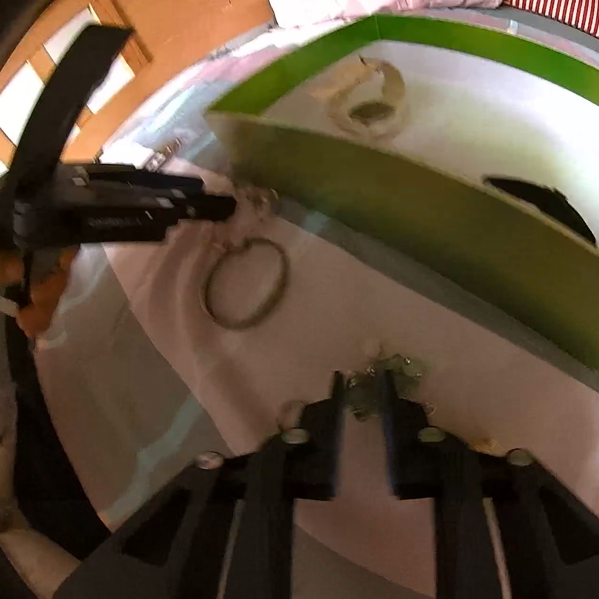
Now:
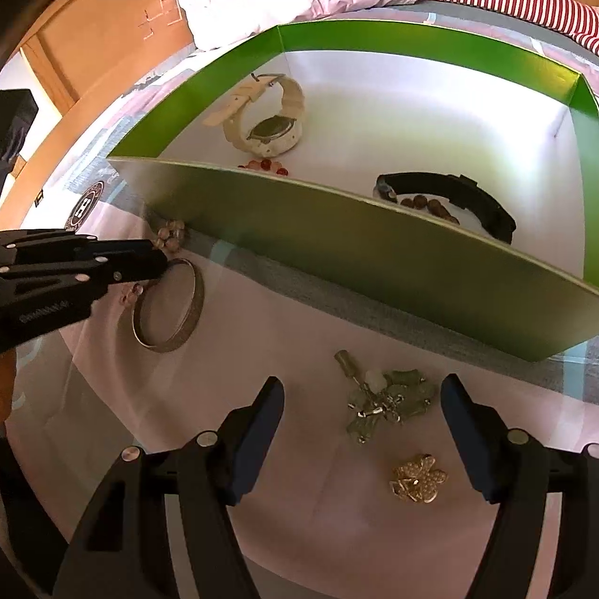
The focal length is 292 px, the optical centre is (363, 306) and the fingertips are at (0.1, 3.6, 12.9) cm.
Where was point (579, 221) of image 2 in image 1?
out of view
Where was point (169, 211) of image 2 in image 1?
[261, 174]
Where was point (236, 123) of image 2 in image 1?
[340, 100]
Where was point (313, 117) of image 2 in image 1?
[410, 109]
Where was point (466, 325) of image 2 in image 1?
[544, 322]
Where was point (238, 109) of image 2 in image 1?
[346, 87]
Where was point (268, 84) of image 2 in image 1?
[375, 69]
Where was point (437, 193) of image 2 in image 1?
[530, 200]
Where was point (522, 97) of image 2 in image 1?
out of view
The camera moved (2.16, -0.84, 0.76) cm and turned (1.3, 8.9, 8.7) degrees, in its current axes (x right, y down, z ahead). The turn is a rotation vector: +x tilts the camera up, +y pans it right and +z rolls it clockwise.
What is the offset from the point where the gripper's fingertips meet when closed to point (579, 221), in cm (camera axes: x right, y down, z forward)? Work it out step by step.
In image 1: out of view, so can't triangulate
Estimated depth ≈ 11.6 cm
Right of the camera ≈ 11.2 cm
Down from the camera ≈ -4.4 cm
From the fingertips = (right, down, depth) - fingertips = (11.2, -4.4, 11.6) - (0.1, 3.6, 12.9) = (11.1, -8.0, -1.3) cm
Between the fingers? no
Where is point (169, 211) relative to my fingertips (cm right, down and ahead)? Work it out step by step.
In image 1: (261, 174)
Lens distortion: too large to triangulate
Estimated depth ≈ 15.2 cm
Right of the camera ≈ -12.7 cm
Down from the camera ≈ -6.2 cm
From the fingertips = (right, down, depth) - fingertips = (-12.7, -6.2, 15.2) - (0.1, 3.6, 12.9) = (-12.8, -9.8, 2.3) cm
Between the fingers? no
